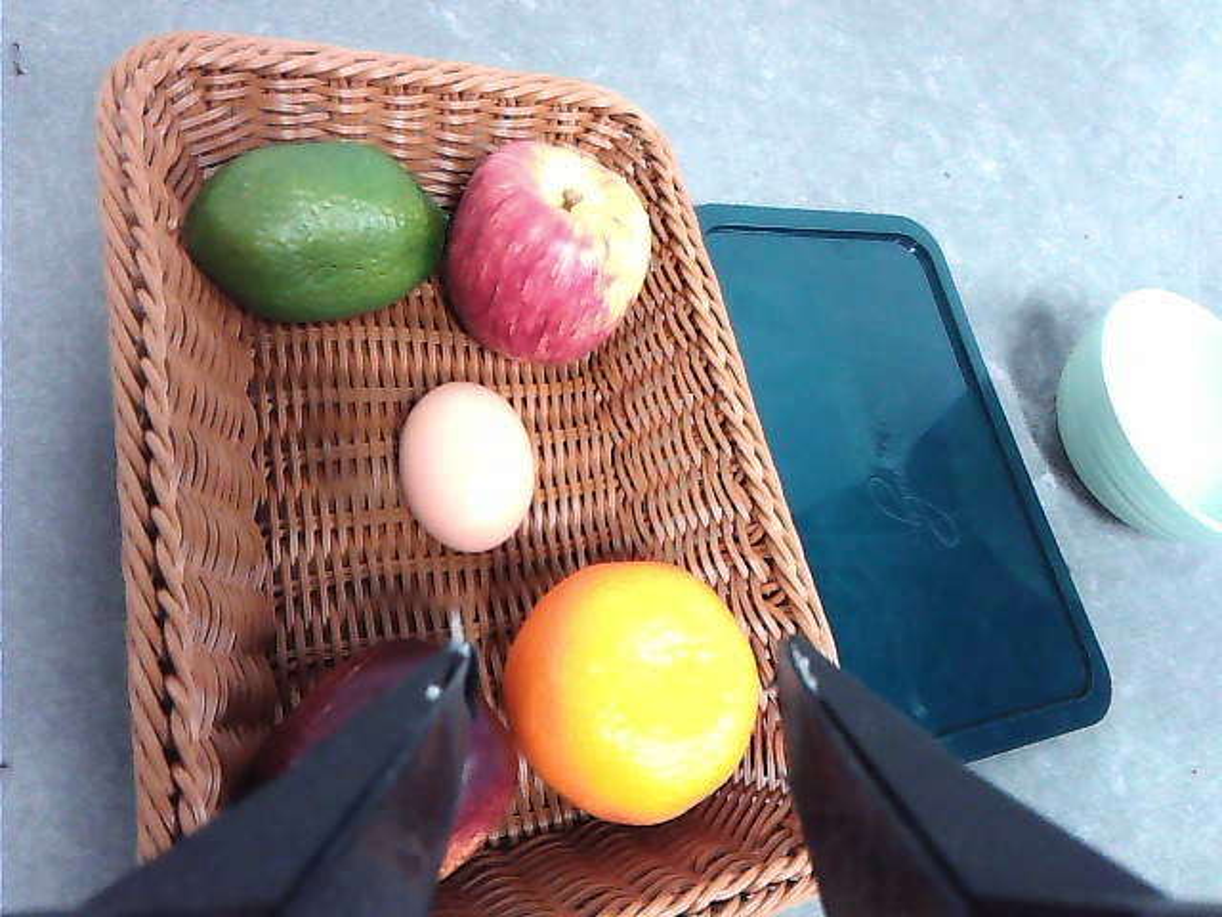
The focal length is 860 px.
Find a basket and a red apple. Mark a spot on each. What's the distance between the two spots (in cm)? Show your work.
Basket: at (277, 554), depth ≈ 27.8 cm
Red apple: at (548, 230), depth ≈ 28.5 cm
Gap across the image ≈ 13.6 cm
Depth gap = 28.5 - 27.8 = 0.7 cm
Straight-line distance = √(gap across the image² + depth gap²) = √(13.6² + 0.7²) = 13.6 cm
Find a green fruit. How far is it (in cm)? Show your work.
Location: (308, 230)
Edge pixels: (315, 144), (315, 319)
Apparent span = 319 - 144 = 175 px
True span ≈ 5.6 cm
Depth = focal length · true span / apparent span = 860 · 5.6 / 175 = 27.5 cm
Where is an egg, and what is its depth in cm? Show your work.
Location: (464, 444)
Edge pixels: (466, 383), (466, 551)
Apparent span = 551 - 383 = 168 px
True span ≈ 5.7 cm
Depth = focal length · true span / apparent span = 860 · 5.7 / 168 = 29.2 cm
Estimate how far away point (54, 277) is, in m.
0.296
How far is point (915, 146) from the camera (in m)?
0.521
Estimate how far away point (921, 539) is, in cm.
39.8
